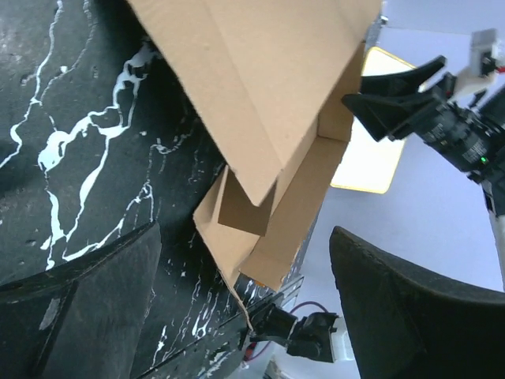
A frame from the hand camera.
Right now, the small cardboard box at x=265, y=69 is 0.14 m from the gripper tips.
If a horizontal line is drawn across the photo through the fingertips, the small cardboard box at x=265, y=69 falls above it.
